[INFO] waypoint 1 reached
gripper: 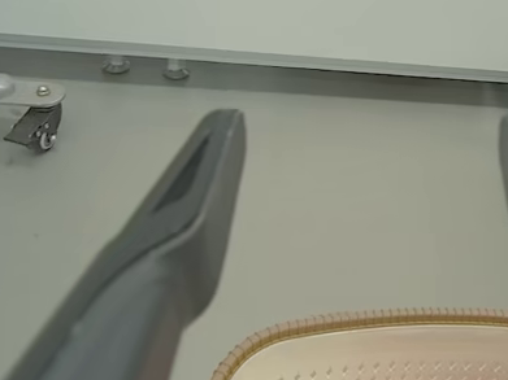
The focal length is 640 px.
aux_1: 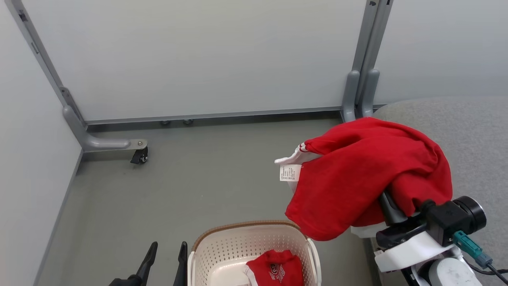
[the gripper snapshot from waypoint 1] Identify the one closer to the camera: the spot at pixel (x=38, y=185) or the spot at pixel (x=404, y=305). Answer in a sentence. I'd say the spot at pixel (x=404, y=305).
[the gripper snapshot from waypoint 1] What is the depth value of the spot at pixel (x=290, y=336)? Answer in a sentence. The spot at pixel (x=290, y=336) sits about 481 mm away.
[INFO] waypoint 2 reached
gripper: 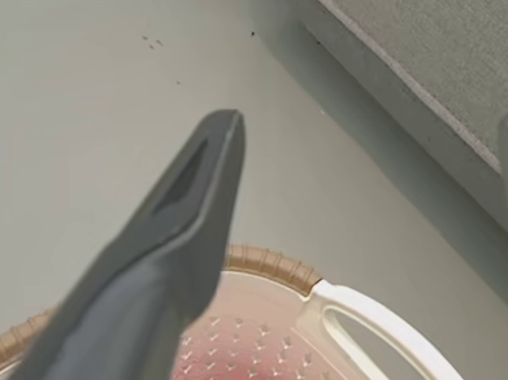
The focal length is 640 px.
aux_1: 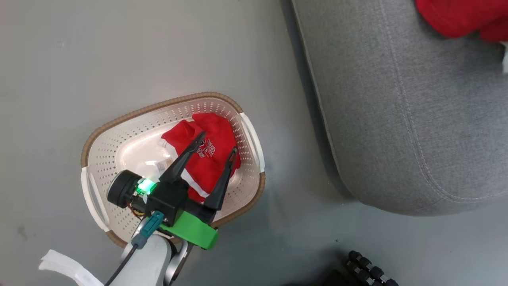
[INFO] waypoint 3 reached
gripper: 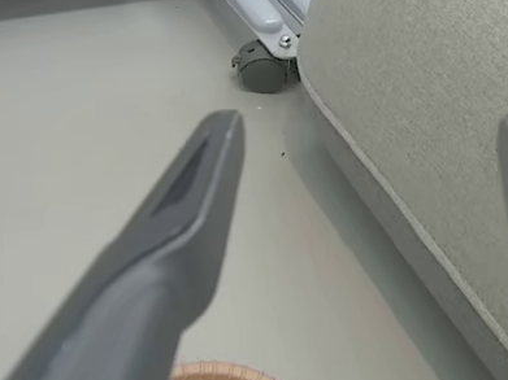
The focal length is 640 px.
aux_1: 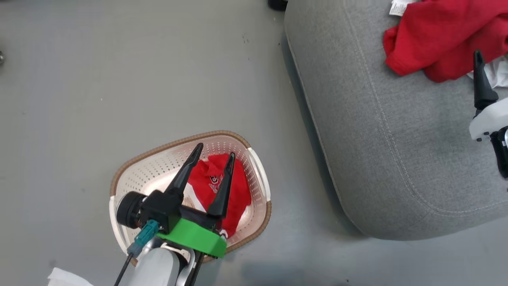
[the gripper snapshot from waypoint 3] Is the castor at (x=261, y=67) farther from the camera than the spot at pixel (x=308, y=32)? Yes.
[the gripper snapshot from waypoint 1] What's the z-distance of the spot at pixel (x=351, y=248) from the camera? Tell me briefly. About 748 mm.
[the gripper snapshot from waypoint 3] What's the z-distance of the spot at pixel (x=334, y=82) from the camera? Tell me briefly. Roughly 536 mm from the viewpoint.
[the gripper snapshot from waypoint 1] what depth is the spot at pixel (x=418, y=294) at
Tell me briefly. Around 704 mm.
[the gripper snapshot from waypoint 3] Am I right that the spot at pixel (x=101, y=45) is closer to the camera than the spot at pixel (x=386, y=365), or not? No.
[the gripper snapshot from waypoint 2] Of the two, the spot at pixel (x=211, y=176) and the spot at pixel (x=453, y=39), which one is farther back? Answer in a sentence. The farther one is the spot at pixel (x=453, y=39).
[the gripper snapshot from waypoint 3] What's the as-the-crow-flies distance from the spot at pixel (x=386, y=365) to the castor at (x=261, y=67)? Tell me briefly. Estimated: 346 mm.
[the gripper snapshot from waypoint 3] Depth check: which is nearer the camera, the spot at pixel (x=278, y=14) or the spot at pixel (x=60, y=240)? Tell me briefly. Should be the spot at pixel (x=60, y=240).
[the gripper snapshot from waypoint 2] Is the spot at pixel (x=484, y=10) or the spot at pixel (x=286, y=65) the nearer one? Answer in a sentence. That would be the spot at pixel (x=484, y=10).
